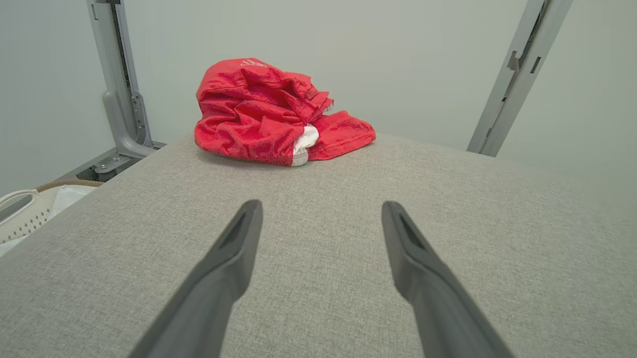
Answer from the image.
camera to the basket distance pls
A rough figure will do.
60 centimetres
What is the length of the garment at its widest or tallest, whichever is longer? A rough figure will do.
25 centimetres
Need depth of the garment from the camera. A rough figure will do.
36 centimetres
